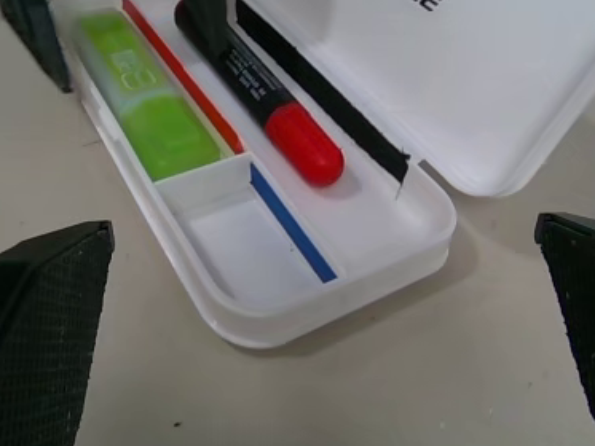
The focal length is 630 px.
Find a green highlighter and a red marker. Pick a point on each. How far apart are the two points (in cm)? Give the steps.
Green highlighter: at (169, 140), depth ≈ 22.4 cm
Red marker: at (294, 133), depth ≈ 22.5 cm
Offset across the image ≈ 4.4 cm
Depth offset = 22.5 − 22.4 = 0.1 cm
Distance = √(offset across the image² + depth offset²) = √(4.4² + 0.1²) = 4.4 cm
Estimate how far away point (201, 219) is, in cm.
20.9
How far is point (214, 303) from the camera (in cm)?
17.7
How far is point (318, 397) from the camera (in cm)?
17.2
